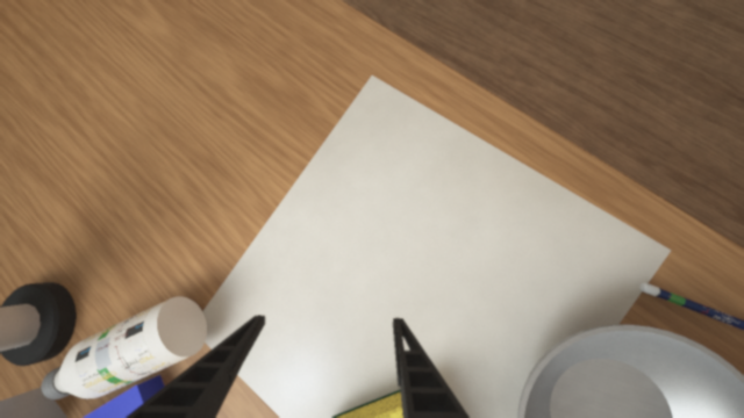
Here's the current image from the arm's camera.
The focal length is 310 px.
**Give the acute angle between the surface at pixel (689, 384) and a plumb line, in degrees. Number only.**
47

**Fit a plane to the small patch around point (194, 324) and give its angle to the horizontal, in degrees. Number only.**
90

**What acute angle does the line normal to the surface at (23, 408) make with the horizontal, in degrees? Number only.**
0

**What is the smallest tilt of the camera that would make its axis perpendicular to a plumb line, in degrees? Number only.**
77

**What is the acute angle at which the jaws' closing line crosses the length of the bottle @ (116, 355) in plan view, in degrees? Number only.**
25

